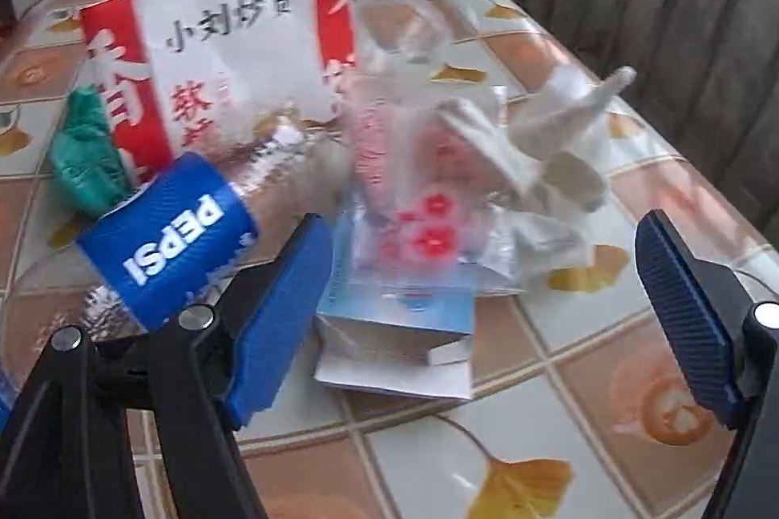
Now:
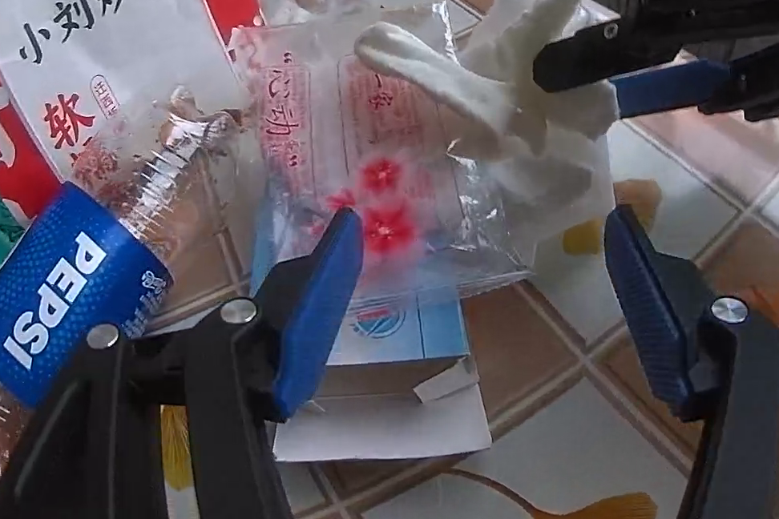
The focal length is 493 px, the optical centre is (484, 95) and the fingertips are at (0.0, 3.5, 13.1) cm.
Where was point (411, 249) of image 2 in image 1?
[450, 258]
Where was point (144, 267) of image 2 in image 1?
[244, 229]
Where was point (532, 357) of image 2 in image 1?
[511, 351]
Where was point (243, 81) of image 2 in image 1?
[329, 100]
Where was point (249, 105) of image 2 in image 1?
[329, 119]
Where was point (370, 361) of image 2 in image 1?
[404, 325]
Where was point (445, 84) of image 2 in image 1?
[493, 151]
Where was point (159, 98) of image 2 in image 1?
[267, 102]
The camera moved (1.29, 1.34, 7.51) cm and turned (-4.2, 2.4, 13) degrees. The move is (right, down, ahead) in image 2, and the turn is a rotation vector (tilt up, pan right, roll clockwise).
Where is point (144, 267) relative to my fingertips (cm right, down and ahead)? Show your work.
In image 1: (244, 229)
Lens distortion: too large to triangulate
Depth by eye ≈ 13.5 cm
Right of the camera ≈ -12.0 cm
Down from the camera ≈ 6.1 cm
From the fingertips = (right, down, depth) − fingertips = (-12.0, 6.1, 13.5) − (0.0, 3.5, 13.1) = (-12.0, 2.6, 0.4) cm
Is that point where the fingertips would close? no
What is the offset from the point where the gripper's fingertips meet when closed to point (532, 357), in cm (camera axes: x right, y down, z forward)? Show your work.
In image 1: (511, 351)
Lens distortion: too large to triangulate
Depth by eye ≈ 15.6 cm
Right of the camera ≈ 1.7 cm
Down from the camera ≈ 9.3 cm
From the fingertips = (right, down, depth) − fingertips = (1.7, 9.3, 15.6) − (0.0, 3.5, 13.1) = (1.7, 5.8, 2.5) cm
Is that point where the fingertips would close? no
